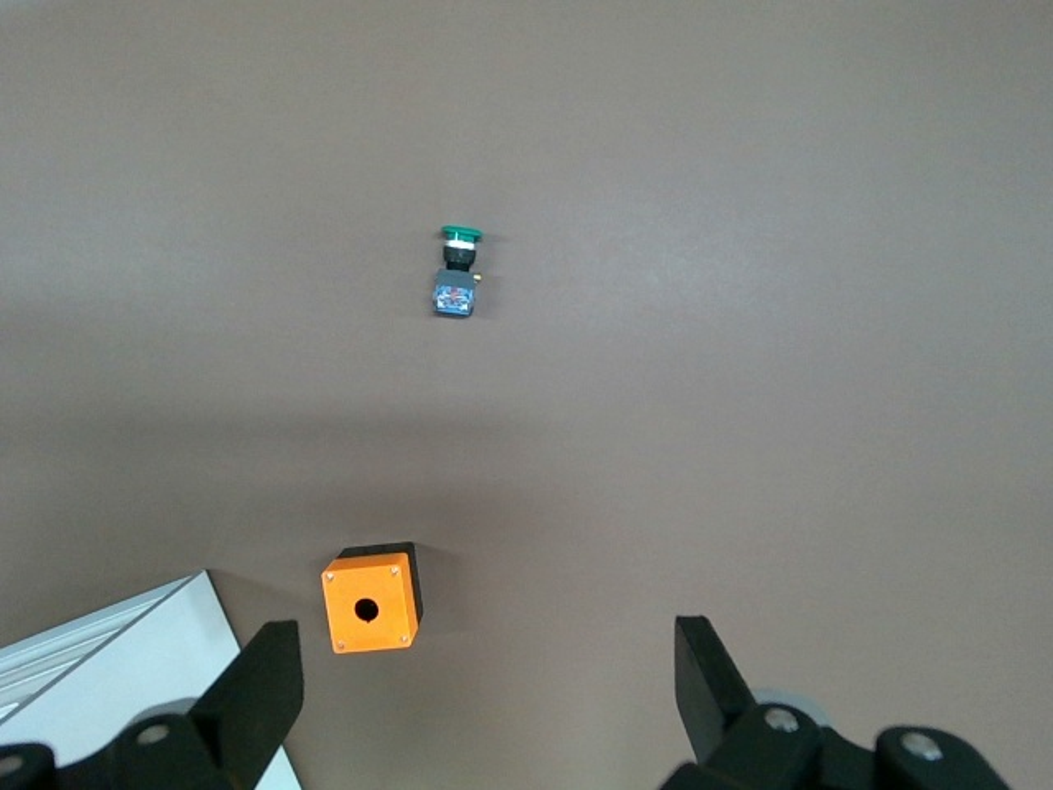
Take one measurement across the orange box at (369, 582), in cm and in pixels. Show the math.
Real size ≈ 9.6 cm
Endpoints: (365, 546), (379, 649)
Size in the image = sqrt((379 - 365)^2 + (649 - 546)^2) = 104 px
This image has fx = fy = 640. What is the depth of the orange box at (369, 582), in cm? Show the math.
Depth = focal length * real size / size in the image = 640 * 9.6 / 104 = 59.1 cm
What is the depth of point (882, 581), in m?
0.62
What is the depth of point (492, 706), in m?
0.65
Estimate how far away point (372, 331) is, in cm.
60.3
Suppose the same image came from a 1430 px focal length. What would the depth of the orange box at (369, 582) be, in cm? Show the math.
Depth = focal length * real size / size in the image = 1430 * 9.6 / 104 = 132.0 cm
